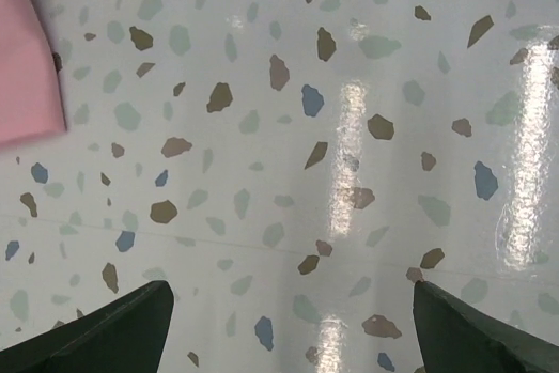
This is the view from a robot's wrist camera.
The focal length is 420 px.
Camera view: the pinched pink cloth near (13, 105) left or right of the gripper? left
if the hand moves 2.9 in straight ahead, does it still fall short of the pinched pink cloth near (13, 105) yes
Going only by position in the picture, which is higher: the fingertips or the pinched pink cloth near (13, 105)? the pinched pink cloth near (13, 105)
